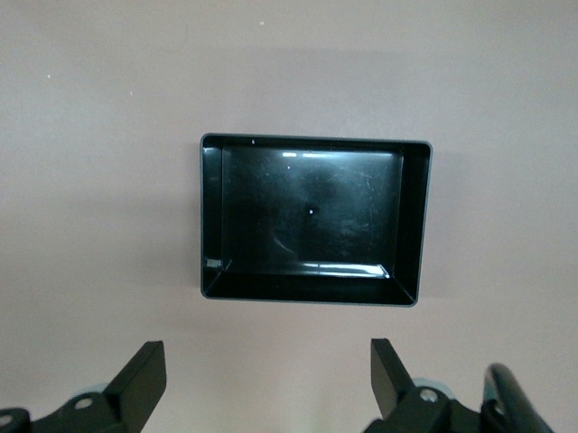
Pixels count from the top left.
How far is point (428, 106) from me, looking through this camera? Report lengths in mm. ~560mm
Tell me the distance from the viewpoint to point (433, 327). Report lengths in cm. ~62cm
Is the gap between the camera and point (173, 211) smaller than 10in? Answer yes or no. No
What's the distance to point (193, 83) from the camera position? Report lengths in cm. ~57cm
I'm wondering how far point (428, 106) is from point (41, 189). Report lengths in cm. ~67cm
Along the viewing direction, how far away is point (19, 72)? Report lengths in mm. ~570mm
